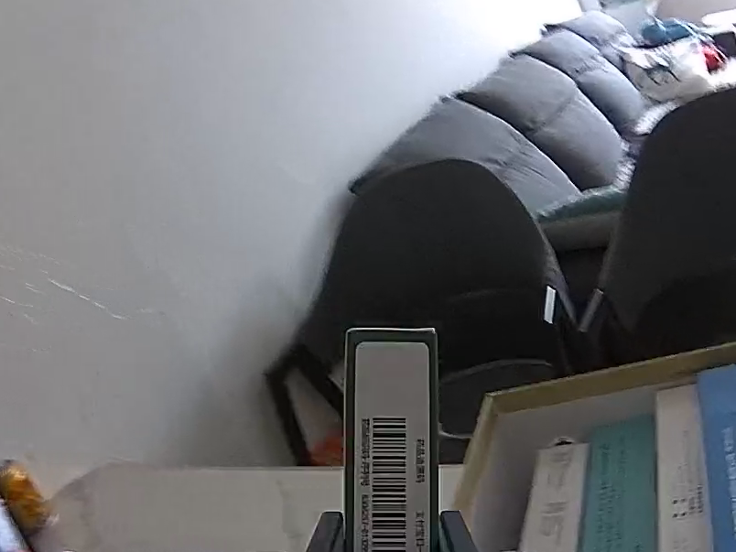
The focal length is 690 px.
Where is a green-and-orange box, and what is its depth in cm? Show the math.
Pixel: (389, 520)
Edges: (347, 522), (433, 522)
Apparent size = 433 − 347 = 86 px
Physical size ≈ 1.6 cm
Depth = focal length × physical size ÷ apparent size = 690 × 1.6 ÷ 86 = 12.8 cm
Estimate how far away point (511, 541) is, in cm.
35.7
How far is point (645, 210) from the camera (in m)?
0.926
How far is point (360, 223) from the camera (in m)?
1.199
